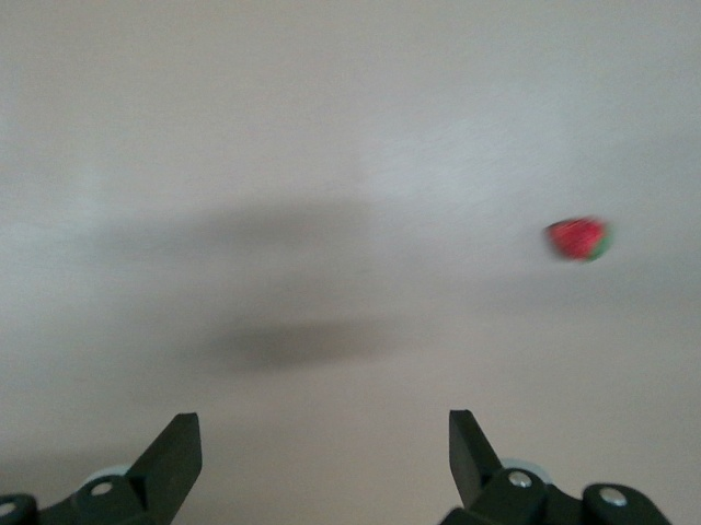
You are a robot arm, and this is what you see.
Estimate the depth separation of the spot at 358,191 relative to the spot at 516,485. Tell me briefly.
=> 21.3 centimeters.
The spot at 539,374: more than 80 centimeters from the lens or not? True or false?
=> false
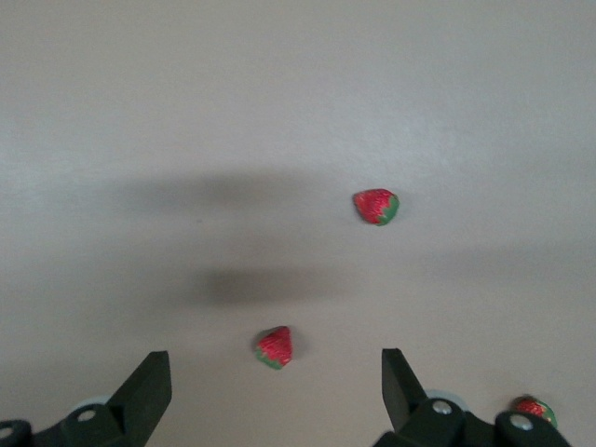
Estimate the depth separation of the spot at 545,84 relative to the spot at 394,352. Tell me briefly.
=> 16.5 centimeters.
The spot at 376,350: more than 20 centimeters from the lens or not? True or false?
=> true
